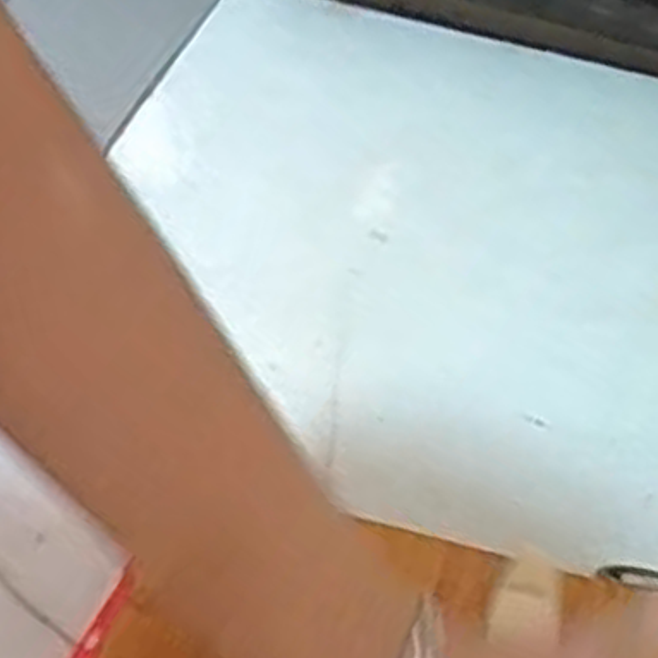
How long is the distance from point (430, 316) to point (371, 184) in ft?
0.32

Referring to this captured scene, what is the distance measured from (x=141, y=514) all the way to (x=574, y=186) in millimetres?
359

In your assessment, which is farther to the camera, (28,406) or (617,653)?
(617,653)

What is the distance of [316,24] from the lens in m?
0.72

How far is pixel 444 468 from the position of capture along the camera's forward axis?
52.0 centimetres

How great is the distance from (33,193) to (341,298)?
26.7 centimetres

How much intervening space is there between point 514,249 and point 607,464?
134 millimetres

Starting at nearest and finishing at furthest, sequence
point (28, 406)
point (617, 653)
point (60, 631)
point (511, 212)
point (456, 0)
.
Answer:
point (28, 406)
point (617, 653)
point (60, 631)
point (511, 212)
point (456, 0)

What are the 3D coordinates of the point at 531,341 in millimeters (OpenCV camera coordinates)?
(98, 6, 555)

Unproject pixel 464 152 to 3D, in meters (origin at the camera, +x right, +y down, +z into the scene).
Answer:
(0.077, -0.100, 0.646)

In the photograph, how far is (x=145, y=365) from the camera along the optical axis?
33.4cm

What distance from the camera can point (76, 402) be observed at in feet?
1.10

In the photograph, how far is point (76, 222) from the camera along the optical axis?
32.6cm

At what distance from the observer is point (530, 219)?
608 millimetres

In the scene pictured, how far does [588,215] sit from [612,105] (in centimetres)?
9.2

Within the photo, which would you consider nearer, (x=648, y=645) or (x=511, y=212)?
(x=648, y=645)

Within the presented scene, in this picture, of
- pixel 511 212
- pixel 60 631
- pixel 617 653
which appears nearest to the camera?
pixel 617 653

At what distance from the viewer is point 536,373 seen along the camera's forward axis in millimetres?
542

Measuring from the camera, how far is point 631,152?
628mm

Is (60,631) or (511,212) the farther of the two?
(511,212)

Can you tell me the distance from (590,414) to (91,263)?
0.915 ft

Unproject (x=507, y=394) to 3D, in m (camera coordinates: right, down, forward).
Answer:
(0.083, 0.030, 0.536)

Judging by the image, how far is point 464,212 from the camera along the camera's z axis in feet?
2.01
